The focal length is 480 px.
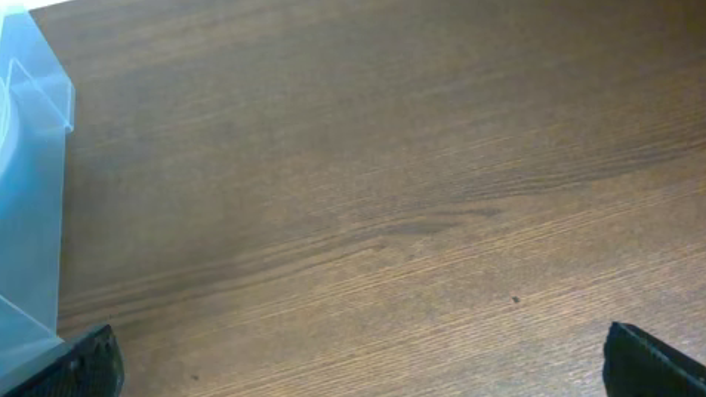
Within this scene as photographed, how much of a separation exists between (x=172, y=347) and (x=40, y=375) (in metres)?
0.297

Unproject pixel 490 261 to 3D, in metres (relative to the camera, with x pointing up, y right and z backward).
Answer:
(-0.047, 0.104, -0.366)

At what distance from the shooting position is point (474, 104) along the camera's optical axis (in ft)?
1.449

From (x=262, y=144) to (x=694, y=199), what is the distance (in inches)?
14.22

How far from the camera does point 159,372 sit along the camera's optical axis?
340 mm

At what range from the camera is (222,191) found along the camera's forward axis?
41.1 cm

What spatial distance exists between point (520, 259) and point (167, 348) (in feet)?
0.874

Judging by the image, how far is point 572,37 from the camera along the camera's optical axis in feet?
1.565

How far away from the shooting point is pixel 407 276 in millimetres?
364

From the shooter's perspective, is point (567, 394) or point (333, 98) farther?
point (333, 98)

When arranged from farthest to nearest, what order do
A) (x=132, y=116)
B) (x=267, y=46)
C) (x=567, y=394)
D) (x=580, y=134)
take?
(x=267, y=46) > (x=132, y=116) > (x=580, y=134) > (x=567, y=394)

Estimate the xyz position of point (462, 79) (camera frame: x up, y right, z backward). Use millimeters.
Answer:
(115, 106, -459)

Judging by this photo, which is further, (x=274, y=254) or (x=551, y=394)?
(x=274, y=254)

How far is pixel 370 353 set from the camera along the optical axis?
0.338m

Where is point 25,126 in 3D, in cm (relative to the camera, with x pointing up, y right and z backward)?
(5.6, -25.3, -36.5)

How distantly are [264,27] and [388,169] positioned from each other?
0.229 meters

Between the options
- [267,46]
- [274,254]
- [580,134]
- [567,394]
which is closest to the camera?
[567,394]

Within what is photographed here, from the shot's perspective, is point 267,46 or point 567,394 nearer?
point 567,394

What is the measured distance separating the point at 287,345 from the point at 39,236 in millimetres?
212

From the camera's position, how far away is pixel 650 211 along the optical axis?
0.378 m

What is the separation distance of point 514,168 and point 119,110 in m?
0.376

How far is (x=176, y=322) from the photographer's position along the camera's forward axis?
1.170ft

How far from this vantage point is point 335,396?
32.6cm
